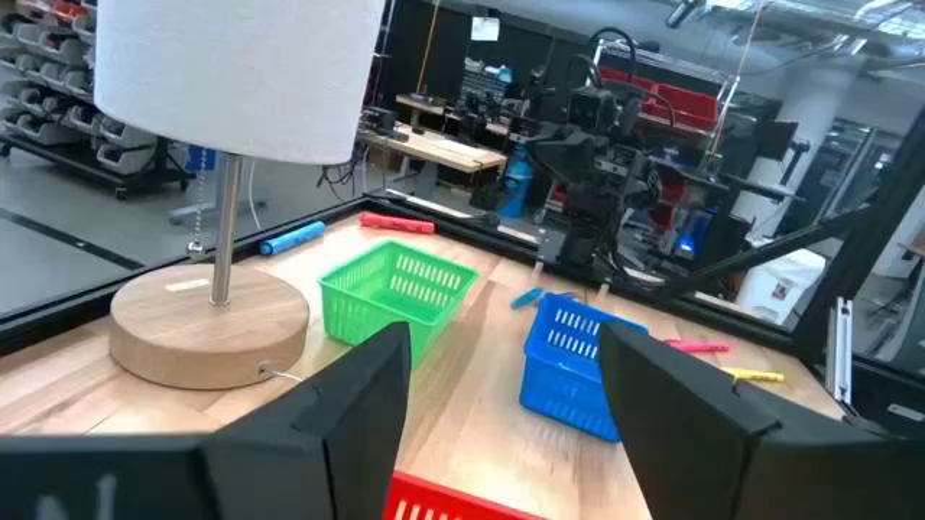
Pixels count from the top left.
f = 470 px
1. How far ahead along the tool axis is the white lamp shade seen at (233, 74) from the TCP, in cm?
18.5 cm
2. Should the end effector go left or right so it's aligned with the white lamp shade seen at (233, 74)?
Left
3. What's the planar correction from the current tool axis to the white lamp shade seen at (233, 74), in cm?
14.2 cm to the left / 6.7 cm up
